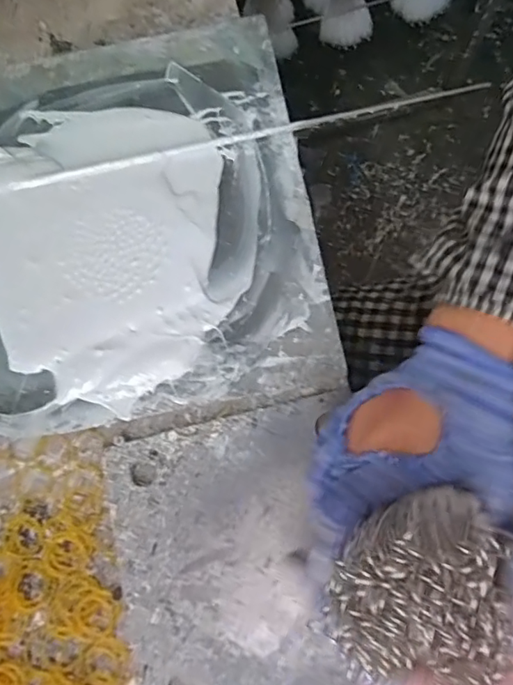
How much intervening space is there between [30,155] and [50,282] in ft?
0.397

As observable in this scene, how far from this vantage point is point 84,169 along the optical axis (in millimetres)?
450

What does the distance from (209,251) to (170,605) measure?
0.856 feet

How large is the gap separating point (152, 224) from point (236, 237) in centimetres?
7.1

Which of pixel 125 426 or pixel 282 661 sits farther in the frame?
pixel 125 426

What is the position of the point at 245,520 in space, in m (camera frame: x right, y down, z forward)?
(-0.008, 0.124, 0.398)

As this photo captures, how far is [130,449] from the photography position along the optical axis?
40.8cm

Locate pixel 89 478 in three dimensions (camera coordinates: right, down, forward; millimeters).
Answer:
(-126, 99, 412)

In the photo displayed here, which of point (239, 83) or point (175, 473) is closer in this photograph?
point (175, 473)

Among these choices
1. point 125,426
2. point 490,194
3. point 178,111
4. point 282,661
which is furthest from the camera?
point 178,111

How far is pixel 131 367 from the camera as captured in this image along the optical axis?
419mm

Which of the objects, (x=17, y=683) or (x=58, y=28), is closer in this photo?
(x=17, y=683)

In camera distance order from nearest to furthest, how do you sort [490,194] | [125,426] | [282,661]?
[490,194], [282,661], [125,426]

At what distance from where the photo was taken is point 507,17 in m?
1.223

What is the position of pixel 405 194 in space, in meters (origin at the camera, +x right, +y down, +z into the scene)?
(0.332, -0.338, 1.178)

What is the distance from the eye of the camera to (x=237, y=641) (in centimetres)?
38.2

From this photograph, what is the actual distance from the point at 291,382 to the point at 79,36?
0.390 meters

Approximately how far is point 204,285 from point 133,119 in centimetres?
16.9

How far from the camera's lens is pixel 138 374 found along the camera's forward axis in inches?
16.47

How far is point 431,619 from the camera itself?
213mm

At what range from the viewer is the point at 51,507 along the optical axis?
40.9 centimetres

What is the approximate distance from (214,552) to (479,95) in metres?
1.186

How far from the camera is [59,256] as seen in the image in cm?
43.8
